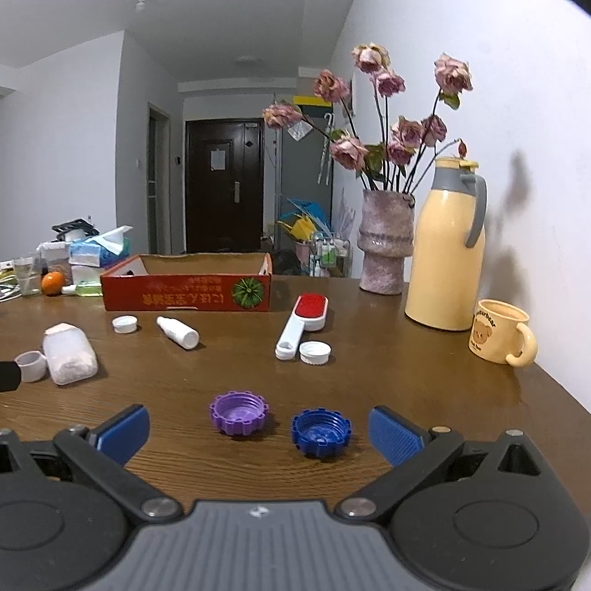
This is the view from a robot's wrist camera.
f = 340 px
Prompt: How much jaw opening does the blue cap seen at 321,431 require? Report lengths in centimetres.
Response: about 5.3 cm

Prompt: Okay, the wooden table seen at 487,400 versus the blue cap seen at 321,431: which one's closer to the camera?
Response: the blue cap

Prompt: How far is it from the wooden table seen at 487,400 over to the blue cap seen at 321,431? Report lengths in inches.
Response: about 9.1 in

